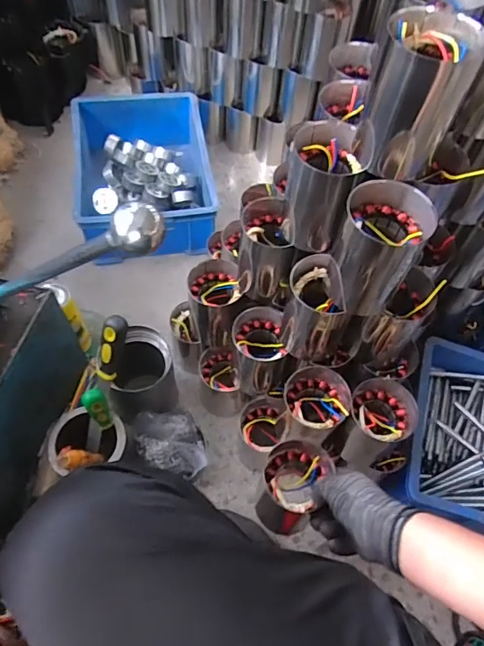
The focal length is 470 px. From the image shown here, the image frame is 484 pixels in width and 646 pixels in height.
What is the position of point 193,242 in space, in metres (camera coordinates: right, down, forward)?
(-0.110, -0.182, 1.074)

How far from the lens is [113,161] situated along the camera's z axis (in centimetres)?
103.0

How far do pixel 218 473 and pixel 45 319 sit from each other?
401 mm

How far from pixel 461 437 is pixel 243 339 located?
1.386 feet

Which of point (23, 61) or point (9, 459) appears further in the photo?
point (23, 61)

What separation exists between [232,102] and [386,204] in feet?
2.66

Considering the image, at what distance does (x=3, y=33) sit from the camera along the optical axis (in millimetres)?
1184

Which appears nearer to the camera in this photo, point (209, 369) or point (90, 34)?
point (209, 369)

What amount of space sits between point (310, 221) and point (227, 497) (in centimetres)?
49.8

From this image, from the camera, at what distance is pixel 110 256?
104.2 cm

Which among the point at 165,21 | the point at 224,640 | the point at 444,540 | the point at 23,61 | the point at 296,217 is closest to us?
the point at 224,640

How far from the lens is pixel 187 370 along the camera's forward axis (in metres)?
0.93

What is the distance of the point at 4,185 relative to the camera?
117.6cm

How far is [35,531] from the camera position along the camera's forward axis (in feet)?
1.21

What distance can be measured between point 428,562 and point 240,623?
0.20m

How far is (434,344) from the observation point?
0.85 m

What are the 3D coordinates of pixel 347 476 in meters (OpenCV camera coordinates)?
(0.124, 0.181, 0.554)

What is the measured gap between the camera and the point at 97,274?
100.6 cm

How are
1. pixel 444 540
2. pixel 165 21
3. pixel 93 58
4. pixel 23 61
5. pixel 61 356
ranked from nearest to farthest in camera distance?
pixel 444 540 → pixel 61 356 → pixel 165 21 → pixel 23 61 → pixel 93 58

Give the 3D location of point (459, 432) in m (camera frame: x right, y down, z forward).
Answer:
(0.384, 0.193, 0.831)

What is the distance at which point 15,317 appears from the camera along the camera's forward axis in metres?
0.71

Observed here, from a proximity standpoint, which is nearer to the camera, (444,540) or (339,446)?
(444,540)

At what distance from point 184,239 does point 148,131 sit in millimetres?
366
